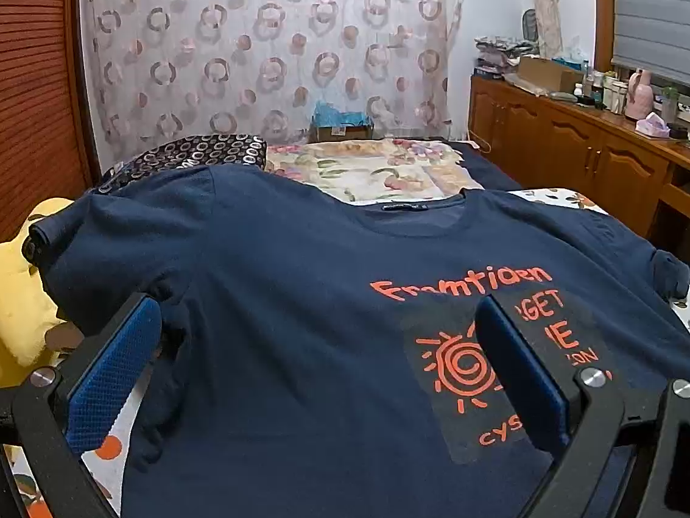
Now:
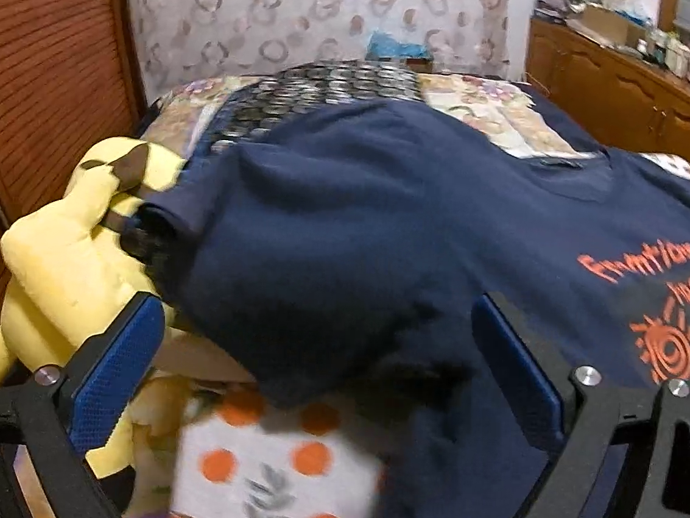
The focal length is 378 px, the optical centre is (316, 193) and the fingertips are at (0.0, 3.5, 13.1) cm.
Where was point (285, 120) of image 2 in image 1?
[139, 181]
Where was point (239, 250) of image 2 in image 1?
[80, 257]
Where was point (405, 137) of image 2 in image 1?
[209, 190]
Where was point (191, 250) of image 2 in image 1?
[54, 256]
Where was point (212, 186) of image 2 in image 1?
[68, 218]
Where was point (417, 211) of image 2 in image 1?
[190, 239]
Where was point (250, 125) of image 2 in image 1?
[119, 185]
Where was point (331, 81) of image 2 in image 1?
[192, 152]
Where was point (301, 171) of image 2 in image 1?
[127, 212]
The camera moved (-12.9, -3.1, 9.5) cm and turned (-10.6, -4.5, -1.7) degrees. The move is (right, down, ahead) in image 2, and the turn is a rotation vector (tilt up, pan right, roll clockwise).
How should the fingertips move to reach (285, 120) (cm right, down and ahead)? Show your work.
Match in image 1: (139, 181)
Lens distortion: too large to triangulate
Estimated depth ≈ 26.1 cm
Right of the camera = (x - centre x) × depth / focal length = (285 - 316) × 26.1 / 378 = -2.1 cm
Down from the camera = (y - centre y) × depth / focal length = (120 - 193) × 26.1 / 378 = -5.0 cm
From the fingertips = (right, down, depth) - fingertips = (-2.1, -5.0, 26.1) - (0.0, 3.5, 13.1) = (-2.1, -8.5, 13.0) cm
Between the fingers? no
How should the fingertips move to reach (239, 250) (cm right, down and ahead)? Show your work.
Match in image 1: (80, 257)
Lens distortion: too large to triangulate
Estimated depth ≈ 16.8 cm
Right of the camera = (x - centre x) × depth / focal length = (239 - 316) × 16.8 / 378 = -3.4 cm
Down from the camera = (y - centre y) × depth / focal length = (250 - 193) × 16.8 / 378 = 2.5 cm
From the fingertips = (right, down, depth) - fingertips = (-3.4, 2.5, 16.8) - (0.0, 3.5, 13.1) = (-3.4, -1.0, 3.7) cm
Between the fingers? no
